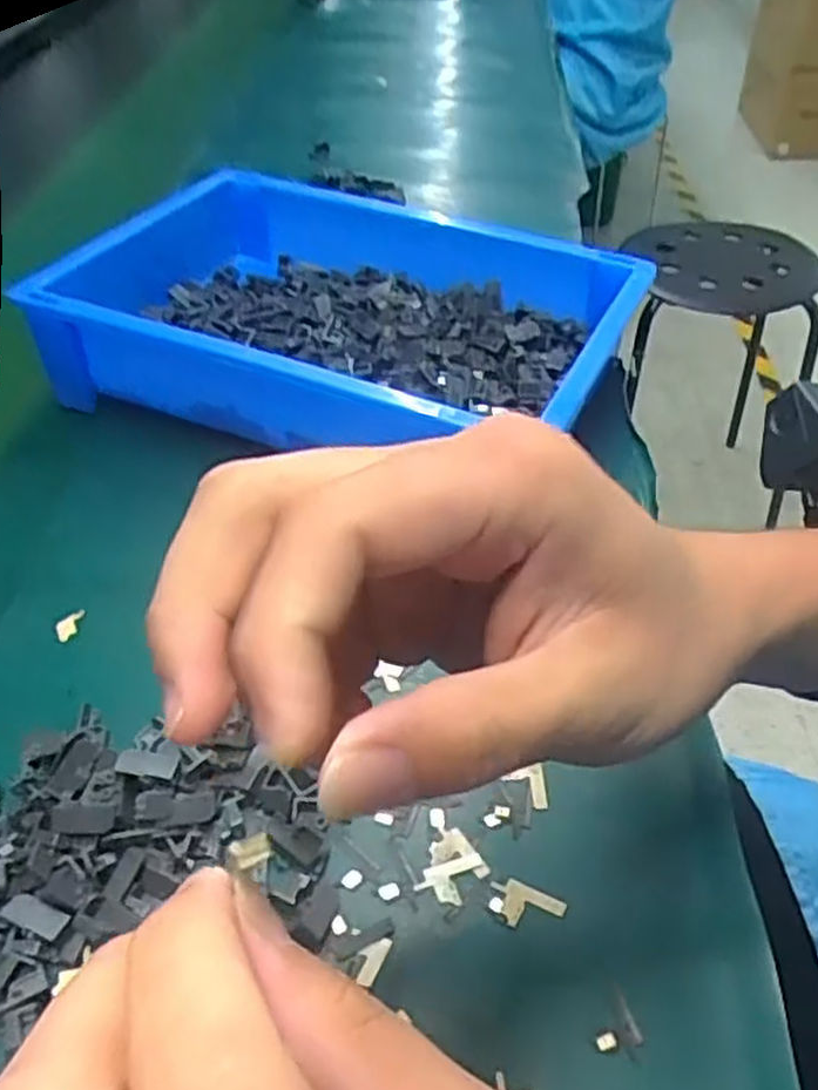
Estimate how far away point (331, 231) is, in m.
0.483
